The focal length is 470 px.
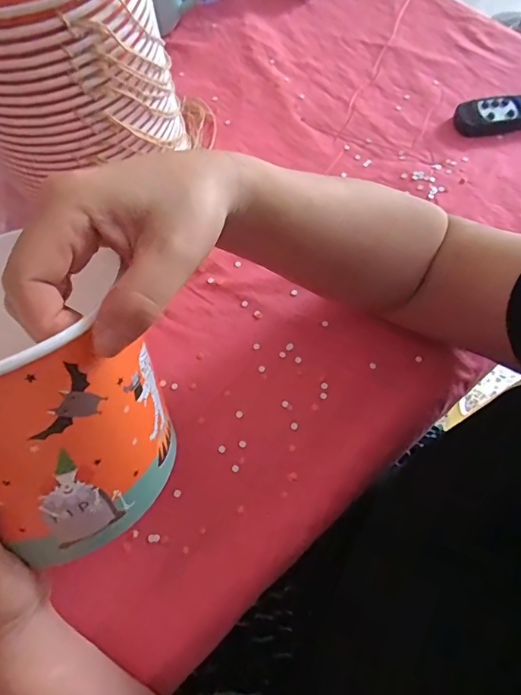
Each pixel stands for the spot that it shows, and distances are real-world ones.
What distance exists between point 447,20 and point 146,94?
41.2cm

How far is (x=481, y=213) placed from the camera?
1.422ft

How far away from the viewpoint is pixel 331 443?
36.2cm

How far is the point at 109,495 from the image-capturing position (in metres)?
0.238

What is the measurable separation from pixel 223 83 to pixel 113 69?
0.821 feet

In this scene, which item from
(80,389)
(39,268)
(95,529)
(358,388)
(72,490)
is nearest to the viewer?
(39,268)

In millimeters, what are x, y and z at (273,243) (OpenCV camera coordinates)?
(7, -60, 271)

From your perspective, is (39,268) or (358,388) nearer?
(39,268)

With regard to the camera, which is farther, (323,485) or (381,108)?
(381,108)

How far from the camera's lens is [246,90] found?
511 millimetres

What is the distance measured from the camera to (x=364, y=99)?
503 millimetres

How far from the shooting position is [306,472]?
1.159 ft

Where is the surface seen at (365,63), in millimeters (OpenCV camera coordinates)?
(118, -321, 533)

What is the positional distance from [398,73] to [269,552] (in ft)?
1.660

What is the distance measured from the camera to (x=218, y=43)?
54.1 cm

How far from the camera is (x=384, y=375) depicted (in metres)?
0.380

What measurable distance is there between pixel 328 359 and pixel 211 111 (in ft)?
0.994

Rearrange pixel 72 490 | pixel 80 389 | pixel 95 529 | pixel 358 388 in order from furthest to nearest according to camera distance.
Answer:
pixel 358 388 → pixel 95 529 → pixel 72 490 → pixel 80 389

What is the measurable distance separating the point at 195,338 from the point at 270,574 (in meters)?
0.190

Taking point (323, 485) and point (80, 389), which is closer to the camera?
point (80, 389)

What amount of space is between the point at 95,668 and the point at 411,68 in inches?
24.29

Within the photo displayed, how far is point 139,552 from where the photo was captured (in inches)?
12.89

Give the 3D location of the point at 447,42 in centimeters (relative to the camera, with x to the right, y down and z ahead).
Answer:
(21.0, -34.6, 53.9)
